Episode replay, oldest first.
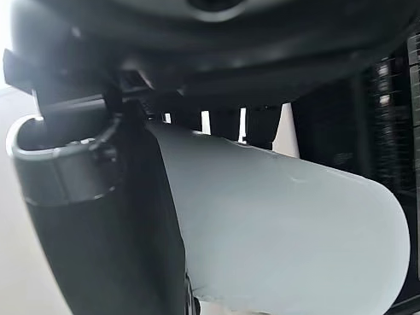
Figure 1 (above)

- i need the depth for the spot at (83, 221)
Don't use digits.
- fifty-eight millimetres
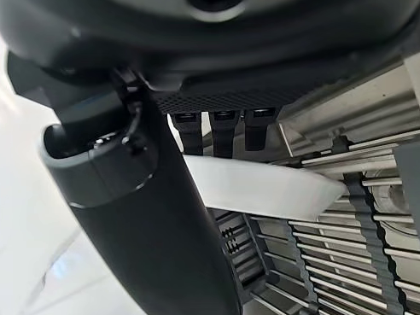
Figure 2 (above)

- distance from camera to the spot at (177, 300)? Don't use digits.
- seventy-seven millimetres
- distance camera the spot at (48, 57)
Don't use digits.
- forty-nine millimetres
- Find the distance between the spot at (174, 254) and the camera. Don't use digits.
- seventy-one millimetres
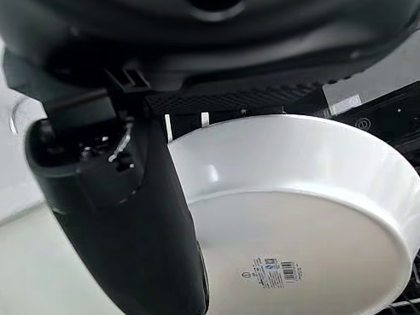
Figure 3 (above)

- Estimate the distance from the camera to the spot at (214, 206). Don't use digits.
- one hundred eight millimetres
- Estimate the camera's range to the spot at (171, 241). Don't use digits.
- seventy-one millimetres
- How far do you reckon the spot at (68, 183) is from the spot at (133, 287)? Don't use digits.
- forty millimetres
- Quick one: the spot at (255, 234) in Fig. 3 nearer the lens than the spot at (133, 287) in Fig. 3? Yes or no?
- no
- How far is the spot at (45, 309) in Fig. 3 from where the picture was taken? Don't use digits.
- four hundred forty-six millimetres
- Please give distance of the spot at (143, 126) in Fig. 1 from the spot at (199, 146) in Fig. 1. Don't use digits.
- thirty-eight millimetres
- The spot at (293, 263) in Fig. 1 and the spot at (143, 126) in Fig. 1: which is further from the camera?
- the spot at (293, 263) in Fig. 1
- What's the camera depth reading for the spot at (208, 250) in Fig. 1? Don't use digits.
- ninety-three millimetres
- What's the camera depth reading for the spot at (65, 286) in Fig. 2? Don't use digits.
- four hundred twenty-four millimetres
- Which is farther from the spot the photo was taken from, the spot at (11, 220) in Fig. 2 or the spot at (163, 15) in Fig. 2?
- the spot at (11, 220) in Fig. 2
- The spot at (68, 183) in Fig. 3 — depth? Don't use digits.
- fifty-five millimetres
